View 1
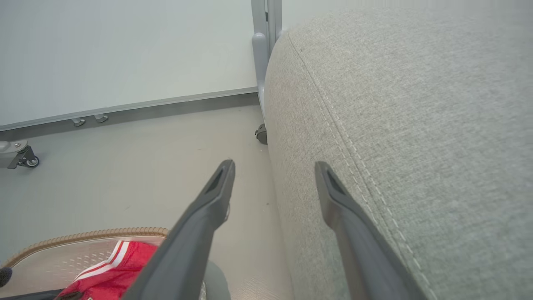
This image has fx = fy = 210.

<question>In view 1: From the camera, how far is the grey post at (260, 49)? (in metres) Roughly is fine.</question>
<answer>0.57 metres</answer>
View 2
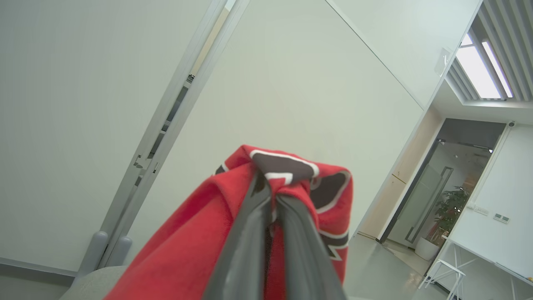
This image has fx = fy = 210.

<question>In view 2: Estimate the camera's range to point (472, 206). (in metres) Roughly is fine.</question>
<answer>2.46 metres</answer>
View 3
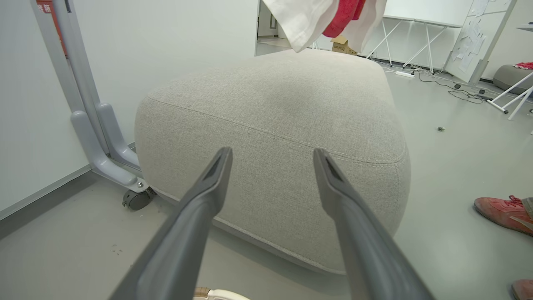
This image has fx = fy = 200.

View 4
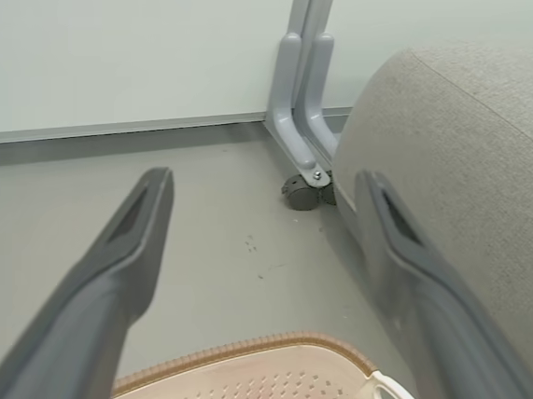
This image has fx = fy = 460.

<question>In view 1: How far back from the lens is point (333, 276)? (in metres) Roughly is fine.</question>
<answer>0.12 metres</answer>
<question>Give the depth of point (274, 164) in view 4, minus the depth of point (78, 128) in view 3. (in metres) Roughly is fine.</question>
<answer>0.35 metres</answer>
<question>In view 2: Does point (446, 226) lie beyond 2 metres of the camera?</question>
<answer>yes</answer>
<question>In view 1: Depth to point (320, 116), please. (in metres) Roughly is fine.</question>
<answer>0.17 metres</answer>
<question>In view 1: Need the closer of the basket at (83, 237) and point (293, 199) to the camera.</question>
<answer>point (293, 199)</answer>
